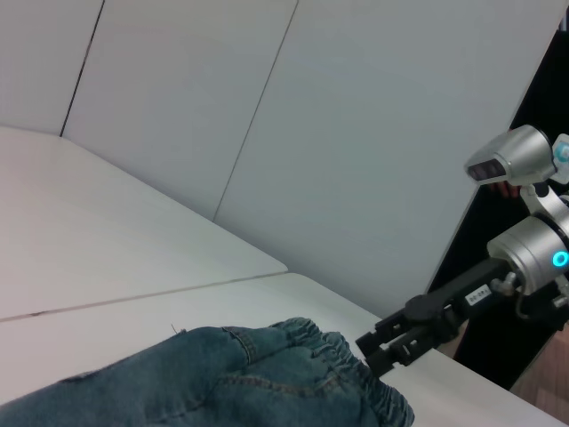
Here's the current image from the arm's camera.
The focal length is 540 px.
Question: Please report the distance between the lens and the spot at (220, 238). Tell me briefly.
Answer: Roughly 84.6 centimetres.

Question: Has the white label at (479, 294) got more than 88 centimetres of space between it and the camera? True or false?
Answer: False.

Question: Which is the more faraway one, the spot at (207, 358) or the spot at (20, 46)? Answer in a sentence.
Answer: The spot at (20, 46) is further away.

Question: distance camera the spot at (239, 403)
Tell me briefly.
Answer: 40.6 centimetres, roughly.

